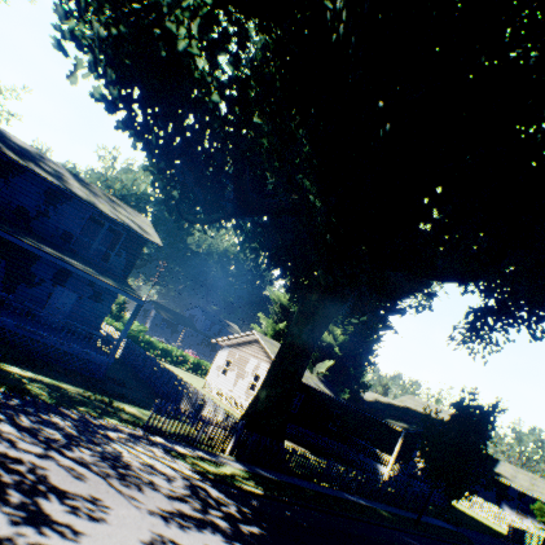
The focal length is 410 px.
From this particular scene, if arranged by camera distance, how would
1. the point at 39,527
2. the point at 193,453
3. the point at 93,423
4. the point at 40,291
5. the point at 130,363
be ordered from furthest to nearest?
the point at 130,363 → the point at 40,291 → the point at 193,453 → the point at 93,423 → the point at 39,527

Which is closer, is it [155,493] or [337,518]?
[155,493]

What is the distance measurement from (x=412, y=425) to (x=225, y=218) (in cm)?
2519

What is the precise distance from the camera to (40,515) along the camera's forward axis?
22.5 feet

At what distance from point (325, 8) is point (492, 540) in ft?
110

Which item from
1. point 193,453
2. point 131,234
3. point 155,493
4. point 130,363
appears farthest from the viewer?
point 130,363

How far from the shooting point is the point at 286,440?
29686 mm

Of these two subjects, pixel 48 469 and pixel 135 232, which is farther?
pixel 135 232

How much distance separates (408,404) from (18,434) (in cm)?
5408

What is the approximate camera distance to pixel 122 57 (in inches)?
499

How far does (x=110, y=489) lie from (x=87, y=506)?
119cm

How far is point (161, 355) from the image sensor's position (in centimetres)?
4713

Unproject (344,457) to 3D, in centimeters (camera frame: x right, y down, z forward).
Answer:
(637, 1636, 3485)

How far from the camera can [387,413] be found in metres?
35.3

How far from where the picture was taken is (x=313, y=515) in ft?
46.4

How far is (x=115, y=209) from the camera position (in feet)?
87.6

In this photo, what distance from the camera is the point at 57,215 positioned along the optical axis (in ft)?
77.6

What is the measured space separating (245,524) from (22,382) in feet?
30.2

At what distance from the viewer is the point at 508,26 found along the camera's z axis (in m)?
14.4

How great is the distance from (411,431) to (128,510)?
2812 centimetres

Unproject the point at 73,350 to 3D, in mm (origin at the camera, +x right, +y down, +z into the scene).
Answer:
(-9519, 3803, 19754)

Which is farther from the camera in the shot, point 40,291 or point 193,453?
point 40,291

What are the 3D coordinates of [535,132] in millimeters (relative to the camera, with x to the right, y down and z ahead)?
(12334, -6443, 19850)
